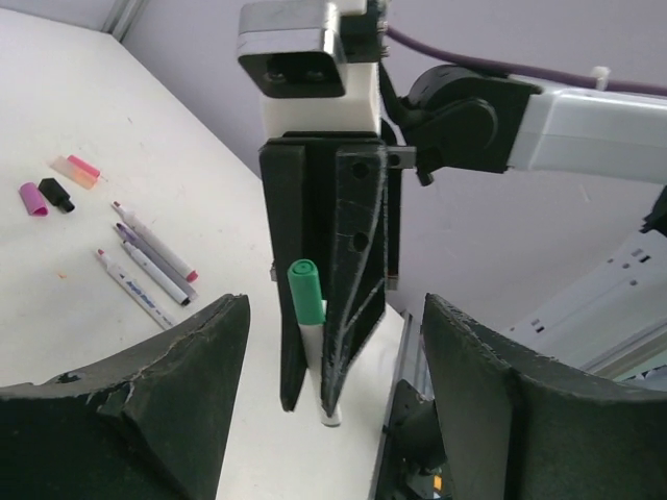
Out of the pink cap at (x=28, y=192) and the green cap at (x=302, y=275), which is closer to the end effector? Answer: The green cap.
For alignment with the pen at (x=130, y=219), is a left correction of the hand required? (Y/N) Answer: Y.
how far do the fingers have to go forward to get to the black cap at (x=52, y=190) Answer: About 19cm.
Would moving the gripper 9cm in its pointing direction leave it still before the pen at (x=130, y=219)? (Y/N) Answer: Y.
